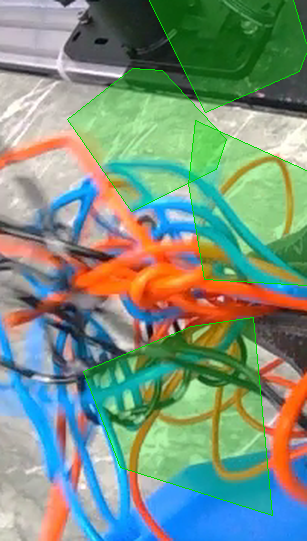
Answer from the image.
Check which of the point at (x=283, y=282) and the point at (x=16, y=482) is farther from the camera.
the point at (x=16, y=482)
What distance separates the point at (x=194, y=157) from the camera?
43.3 centimetres
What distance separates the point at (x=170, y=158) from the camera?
44.6 centimetres
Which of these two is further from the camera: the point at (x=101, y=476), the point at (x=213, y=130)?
the point at (x=213, y=130)
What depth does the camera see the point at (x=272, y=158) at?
39.3 centimetres
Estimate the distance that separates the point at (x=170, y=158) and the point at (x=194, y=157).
2.0 centimetres
